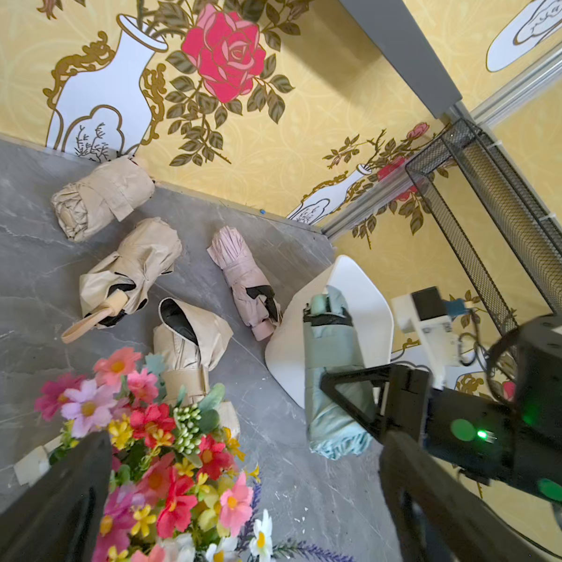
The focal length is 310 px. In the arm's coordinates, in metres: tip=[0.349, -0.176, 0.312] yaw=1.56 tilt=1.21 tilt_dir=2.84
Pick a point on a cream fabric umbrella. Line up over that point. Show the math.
Cream fabric umbrella: at (116, 284)
Where the gripper would land: (41, 500)
Gap right in the picture ≈ 0.002 m
Gap up in the picture ≈ 0.195 m
Picture right, in the arm's axes = (cos(yaw), sin(yaw)) = (cos(1.56), sin(1.56)) = (0.011, 1.000)
Picture up, in the arm's axes = (-sin(yaw), cos(yaw)) = (-1.000, 0.011)
Move = gap right · picture right + gap up · picture up = 0.002 · (0.011, 1.000) + 0.195 · (-1.000, 0.011) = (-0.195, 0.004) m
Goal = tip + move = (0.349, -0.176) + (-0.195, 0.004) = (0.154, -0.172) m
Distance to move = √((-0.195)² + 0.004²) = 0.195 m
Lined up to begin with (within 0.02 m)? 0.195 ≥ 0.02, so no
